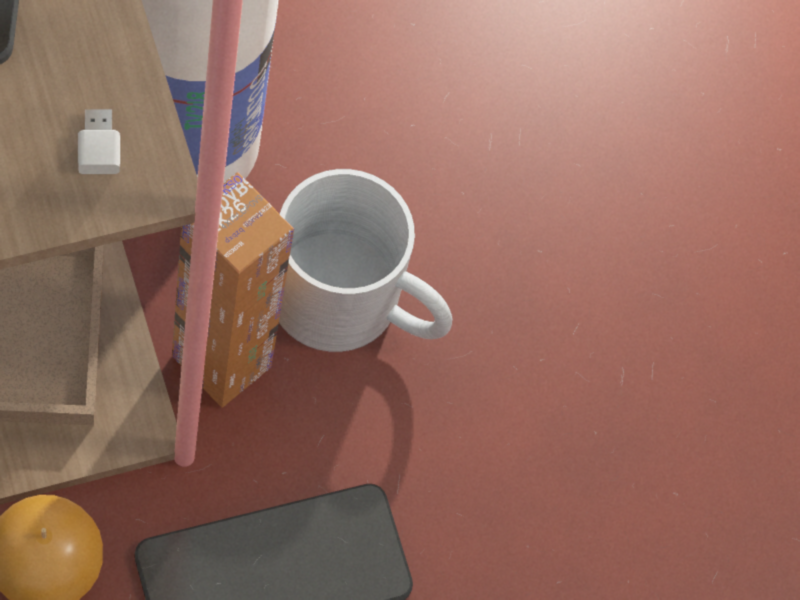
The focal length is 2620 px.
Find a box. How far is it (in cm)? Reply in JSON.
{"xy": [238, 290], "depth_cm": 135.2}
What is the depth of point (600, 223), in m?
1.578
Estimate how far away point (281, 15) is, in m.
1.611
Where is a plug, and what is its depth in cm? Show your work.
Pixel: (98, 144)
Edge pixels: (78, 141), (119, 141)
Span in the image = 119 - 78 = 41 px
Real span ≈ 1.8 cm
Depth = focal length * real span / span in the image = 2620 * 1.8 / 41 = 115.0 cm
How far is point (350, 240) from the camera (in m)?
1.551
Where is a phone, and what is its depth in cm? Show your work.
Pixel: (284, 553)
Edge pixels: (141, 541), (400, 541)
Span in the image = 400 - 141 = 259 px
Real span ≈ 14.5 cm
Depth = focal length * real span / span in the image = 2620 * 14.5 / 259 = 146.7 cm
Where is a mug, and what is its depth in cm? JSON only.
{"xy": [352, 252], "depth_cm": 154.9}
